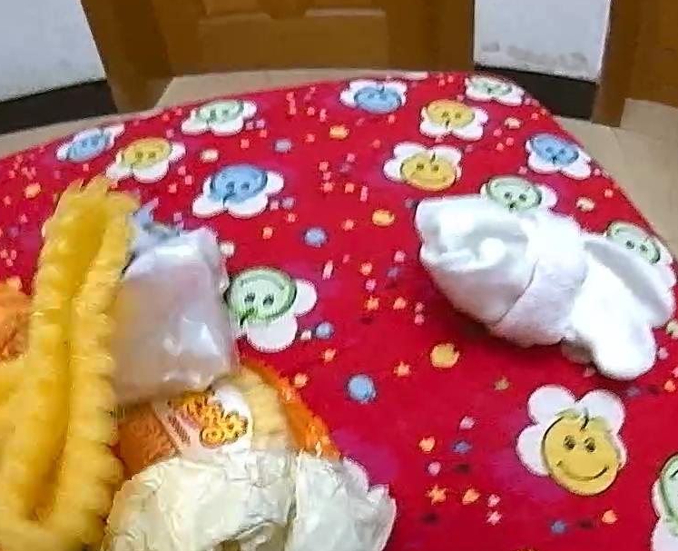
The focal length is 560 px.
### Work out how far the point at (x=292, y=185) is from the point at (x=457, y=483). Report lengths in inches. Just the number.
6.0

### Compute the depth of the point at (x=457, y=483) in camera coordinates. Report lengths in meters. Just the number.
0.148

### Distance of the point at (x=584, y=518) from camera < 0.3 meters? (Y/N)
Y.

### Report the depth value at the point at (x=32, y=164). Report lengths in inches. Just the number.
11.3

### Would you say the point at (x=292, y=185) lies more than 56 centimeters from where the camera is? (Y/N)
N.

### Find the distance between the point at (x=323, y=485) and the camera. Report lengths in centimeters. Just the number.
10.1

